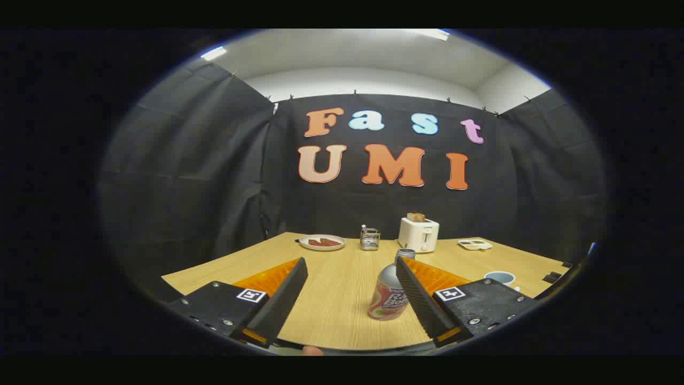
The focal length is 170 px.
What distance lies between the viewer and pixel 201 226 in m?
0.637

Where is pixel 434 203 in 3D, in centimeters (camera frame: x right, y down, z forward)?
(46.1, 2.3, 82.5)

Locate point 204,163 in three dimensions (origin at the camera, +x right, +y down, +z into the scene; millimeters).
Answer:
(-695, -202, 636)

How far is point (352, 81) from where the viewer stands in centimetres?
105.6

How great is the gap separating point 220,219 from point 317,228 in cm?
53.9

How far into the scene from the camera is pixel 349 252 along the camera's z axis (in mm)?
647

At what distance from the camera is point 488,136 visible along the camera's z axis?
770mm

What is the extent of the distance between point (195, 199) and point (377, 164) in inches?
37.03

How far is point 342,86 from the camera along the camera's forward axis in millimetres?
1060

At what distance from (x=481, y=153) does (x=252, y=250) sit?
4.314ft

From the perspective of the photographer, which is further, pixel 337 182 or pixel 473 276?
pixel 337 182

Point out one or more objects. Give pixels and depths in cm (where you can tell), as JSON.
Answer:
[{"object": "plate", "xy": [322, 242], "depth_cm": 74.7}, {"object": "small metal rack", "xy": [370, 239], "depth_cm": 66.9}, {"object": "wooden table", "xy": [332, 299], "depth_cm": 30.7}, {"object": "silver bottle", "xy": [391, 291], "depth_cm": 21.0}, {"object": "pale blue cup", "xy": [500, 277]}, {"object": "white toaster", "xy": [419, 233], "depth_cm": 59.2}]

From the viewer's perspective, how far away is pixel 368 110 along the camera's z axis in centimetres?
89.8

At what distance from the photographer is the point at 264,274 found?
0.105 m

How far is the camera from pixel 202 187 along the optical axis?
64.0 centimetres

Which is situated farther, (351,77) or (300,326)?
(351,77)

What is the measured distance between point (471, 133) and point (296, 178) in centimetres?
110.9

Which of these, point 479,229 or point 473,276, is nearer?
point 473,276
